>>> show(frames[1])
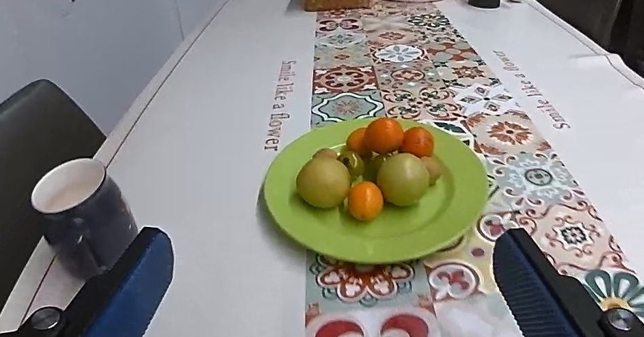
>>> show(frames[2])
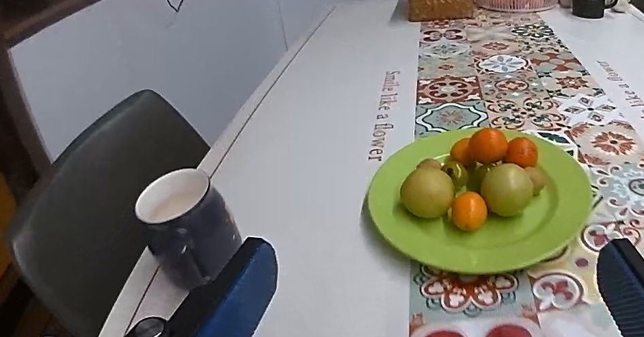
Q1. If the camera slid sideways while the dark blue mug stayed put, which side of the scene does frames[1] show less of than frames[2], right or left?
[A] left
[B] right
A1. A

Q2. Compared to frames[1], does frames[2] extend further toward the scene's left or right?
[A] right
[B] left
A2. B

